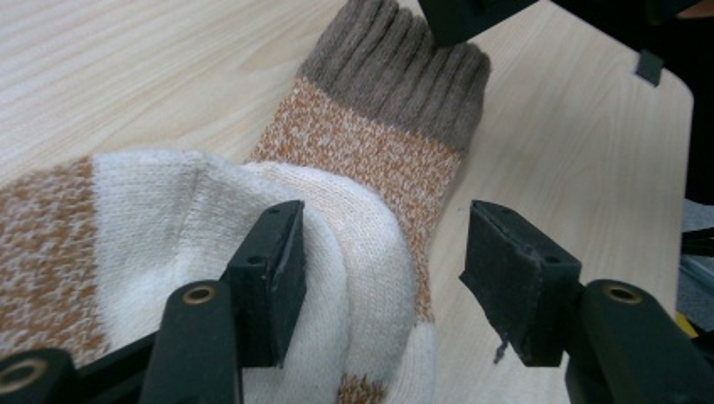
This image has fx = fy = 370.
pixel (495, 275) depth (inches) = 3.2
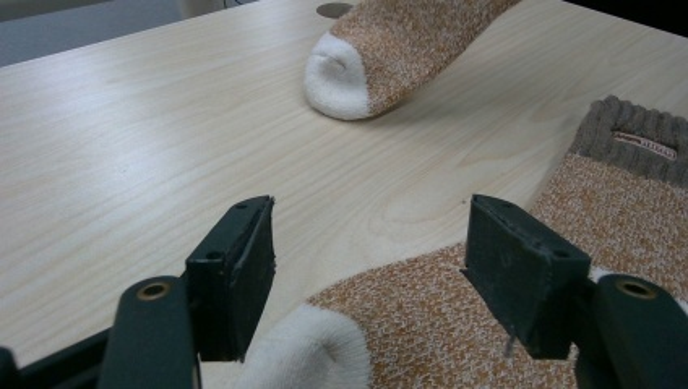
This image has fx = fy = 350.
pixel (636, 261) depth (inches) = 6.8
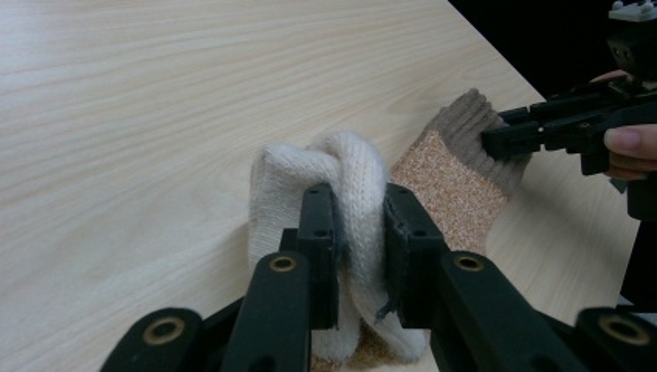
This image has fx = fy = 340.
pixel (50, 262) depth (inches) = 5.7
